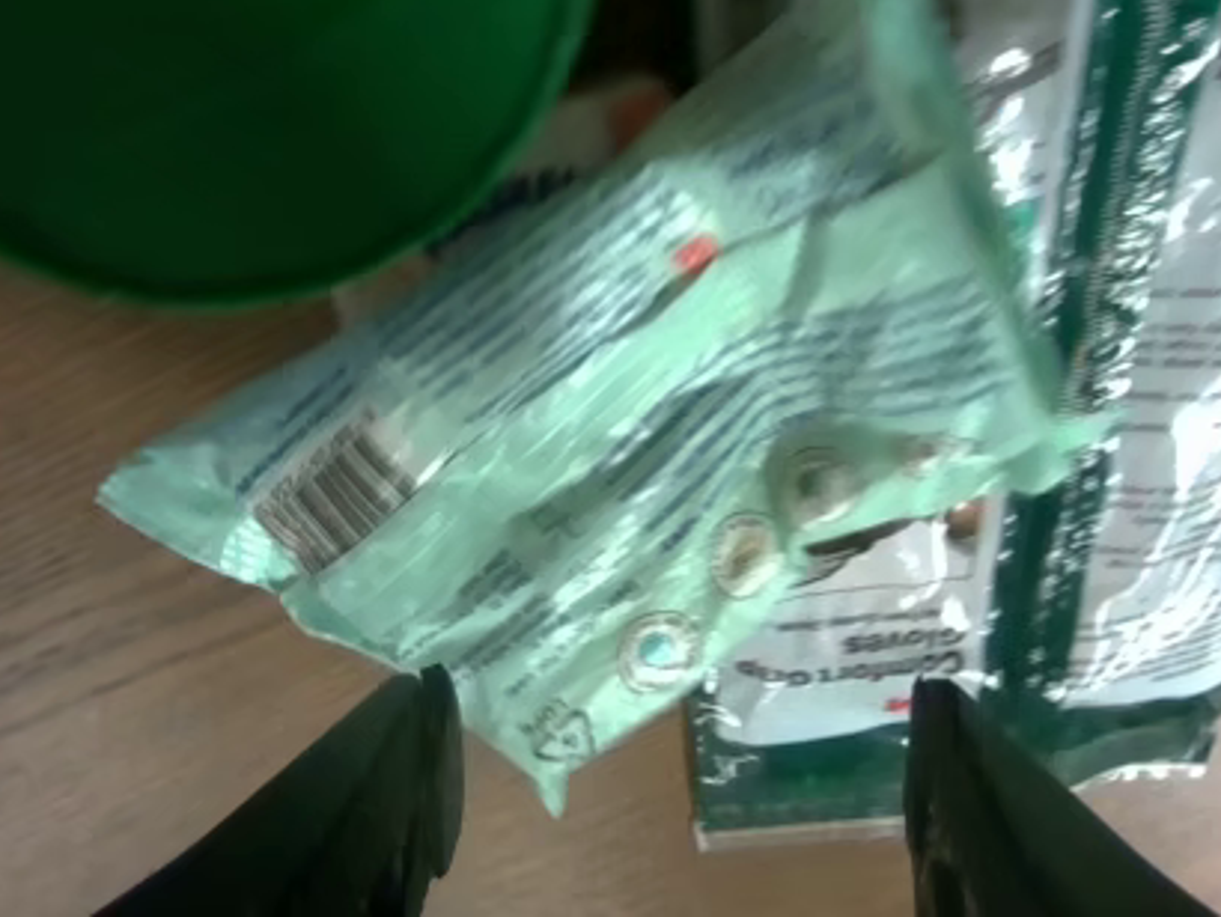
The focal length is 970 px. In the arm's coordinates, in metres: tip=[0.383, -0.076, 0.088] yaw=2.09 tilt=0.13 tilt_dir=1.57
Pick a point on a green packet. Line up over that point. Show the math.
Green packet: pixel (549, 531)
Going straight down, the gripper lands at: (620, 492)
Gap right in the picture ≈ -0.010 m
Gap up in the picture ≈ -0.007 m
Picture right, in the arm's axes = (cos(yaw), sin(yaw)) = (cos(2.09), sin(2.09)) = (-0.496, 0.868)
Picture up, in the arm's axes = (-sin(yaw), cos(yaw)) = (-0.868, -0.496)
Move = gap right × picture right + gap up × picture up = -0.010 × (-0.496, 0.868) + (-0.007) × (-0.868, -0.496) = (0.011, -0.005) m
Goal = tip + move = (0.383, -0.076) + (0.011, -0.005) = (0.394, -0.081) m
Length of the move = √(0.011² + (-0.005)²) = 0.012 m
Lined up before moving (within 0.02 m)? 0.012 < 0.02, so yes
